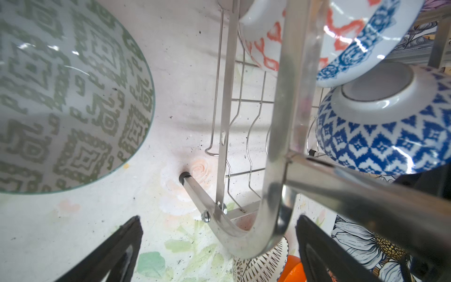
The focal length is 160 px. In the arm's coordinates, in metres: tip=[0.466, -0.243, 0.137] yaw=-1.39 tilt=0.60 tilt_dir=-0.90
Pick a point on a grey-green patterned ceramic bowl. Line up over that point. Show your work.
Grey-green patterned ceramic bowl: at (77, 98)
Where the gripper would land: (166, 162)
Gap right in the picture ≈ -0.074 m
Gap up in the picture ≈ 0.073 m
Picture right, in the arm's axes = (cos(yaw), sin(yaw)) = (cos(-1.39), sin(-1.39)) = (0.180, -0.984)
Picture up, in the arm's axes = (-sin(yaw), cos(yaw)) = (0.984, 0.180)
Move = gap right × picture right + gap up × picture up = -0.074 × (0.180, -0.984) + 0.073 × (0.984, 0.180) = (0.059, 0.086) m
New position = tip + move = (0.466, -0.243) + (0.059, 0.086) = (0.525, -0.157) m
Length of the move = √(0.059² + 0.086²) = 0.104 m
Lined up already (within 0.02 m)? 0.104 ≥ 0.02, so no
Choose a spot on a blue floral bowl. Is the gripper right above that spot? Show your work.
Blue floral bowl: at (384, 119)
Where the gripper would land: (166, 162)
Gap right in the picture ≈ 0.142 m
Gap up in the picture ≈ 0.054 m
Picture right, in the arm's axes = (cos(yaw), sin(yaw)) = (cos(-1.39), sin(-1.39)) = (0.180, -0.984)
Picture up, in the arm's axes = (-sin(yaw), cos(yaw)) = (0.984, 0.180)
Move = gap right × picture right + gap up × picture up = 0.142 × (0.180, -0.984) + 0.054 × (0.984, 0.180) = (0.079, -0.130) m
New position = tip + move = (0.466, -0.243) + (0.079, -0.130) = (0.545, -0.373) m
Length of the move = √(0.079² + (-0.130)²) = 0.152 m
Lined up (within 0.02 m)? 0.152 ≥ 0.02, so no
